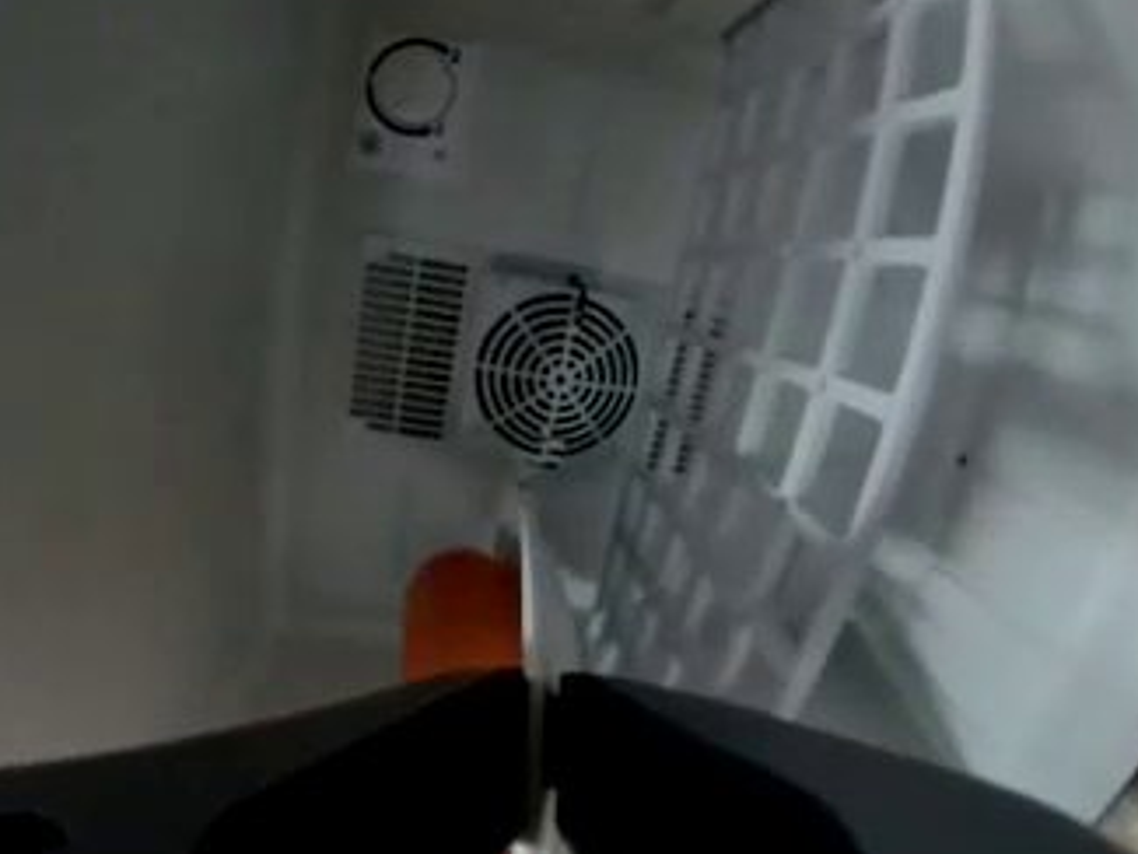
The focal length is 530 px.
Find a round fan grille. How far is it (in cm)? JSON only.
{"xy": [558, 362], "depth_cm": 24.2}
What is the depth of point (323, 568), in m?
0.264
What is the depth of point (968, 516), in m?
0.223
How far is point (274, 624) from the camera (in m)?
0.264
